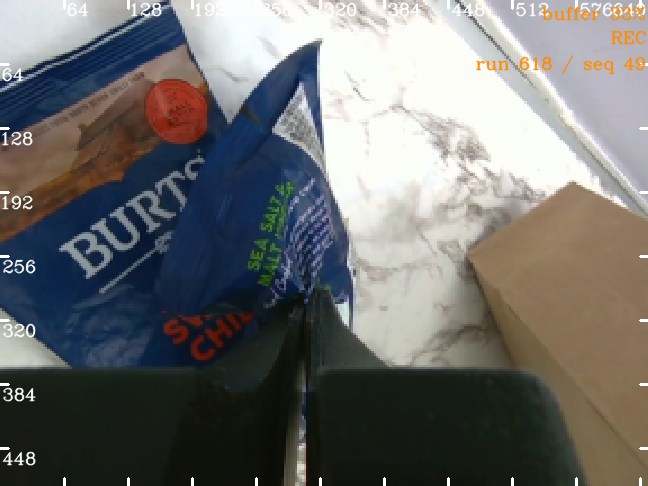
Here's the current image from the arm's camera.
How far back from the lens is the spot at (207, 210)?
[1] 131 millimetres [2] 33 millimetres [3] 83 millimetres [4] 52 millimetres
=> 1
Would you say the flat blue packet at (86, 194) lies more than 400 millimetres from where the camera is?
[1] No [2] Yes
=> 1
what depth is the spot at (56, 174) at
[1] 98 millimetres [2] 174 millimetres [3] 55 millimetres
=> 2
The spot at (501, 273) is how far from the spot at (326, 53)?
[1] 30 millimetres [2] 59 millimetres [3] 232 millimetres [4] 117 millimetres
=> 3
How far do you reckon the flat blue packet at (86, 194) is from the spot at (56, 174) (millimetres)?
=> 13 millimetres
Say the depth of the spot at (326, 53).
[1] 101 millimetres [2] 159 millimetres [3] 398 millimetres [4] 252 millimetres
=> 4
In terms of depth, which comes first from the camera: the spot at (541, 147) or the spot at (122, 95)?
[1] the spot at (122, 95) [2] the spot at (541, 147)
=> 1
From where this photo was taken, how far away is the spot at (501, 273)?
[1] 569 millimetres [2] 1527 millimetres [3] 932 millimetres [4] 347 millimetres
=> 4
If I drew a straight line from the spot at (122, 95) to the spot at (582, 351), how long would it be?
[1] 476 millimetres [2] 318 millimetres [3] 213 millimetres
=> 2
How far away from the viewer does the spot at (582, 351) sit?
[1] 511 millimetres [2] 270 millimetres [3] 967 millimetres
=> 2
